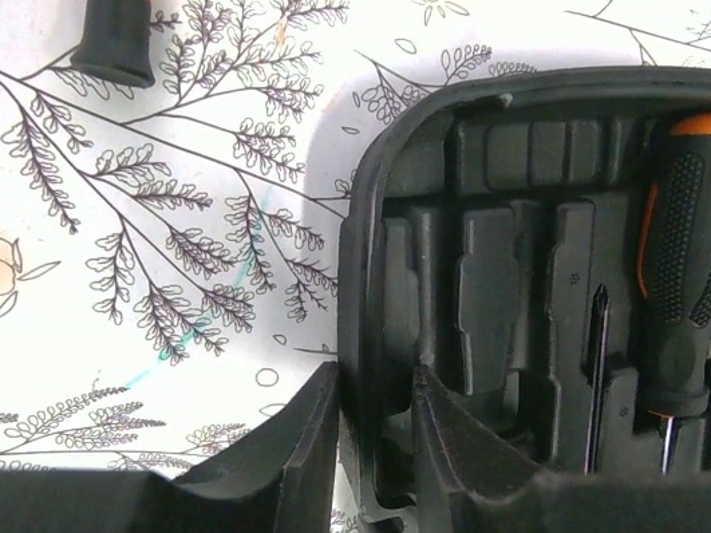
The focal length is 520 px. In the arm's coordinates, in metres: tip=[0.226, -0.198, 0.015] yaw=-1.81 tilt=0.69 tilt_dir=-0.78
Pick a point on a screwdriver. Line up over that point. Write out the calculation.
Screwdriver: at (698, 218)
Where the gripper would land: (374, 377)
Gap right in the image ≈ 0.091 m
Gap up in the image ≈ 0.045 m
Image right, in the arm's axes = (cos(yaw), sin(yaw)) = (cos(-1.81), sin(-1.81)) = (-0.237, -0.972)
Image up, in the arm's axes = (-sin(yaw), cos(yaw)) = (0.972, -0.237)
Move = gap right · image right + gap up · image up = 0.091 · (-0.237, -0.972) + 0.045 · (0.972, -0.237) = (0.022, -0.099) m
Goal = tip + move = (0.226, -0.198) + (0.022, -0.099) = (0.248, -0.297) m
Distance to move = √(0.022² + (-0.099)²) = 0.101 m
Lined up before moving (within 0.02 m)? 0.101 ≥ 0.02, so no
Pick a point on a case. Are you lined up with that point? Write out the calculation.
Case: at (489, 235)
Where the gripper would land: (374, 377)
Gap right in the image ≈ 0.026 m
Gap up in the image ≈ 0.041 m
Image right, in the arm's axes = (cos(yaw), sin(yaw)) = (cos(-1.81), sin(-1.81)) = (-0.237, -0.972)
Image up, in the arm's axes = (-sin(yaw), cos(yaw)) = (0.972, -0.237)
Move = gap right · image right + gap up · image up = 0.026 · (-0.237, -0.972) + 0.041 · (0.972, -0.237) = (0.034, -0.035) m
Goal = tip + move = (0.226, -0.198) + (0.034, -0.035) = (0.260, -0.233) m
Distance to move = √(0.034² + (-0.035)²) = 0.049 m
Lined up (within 0.02 m)? 0.049 ≥ 0.02, so no
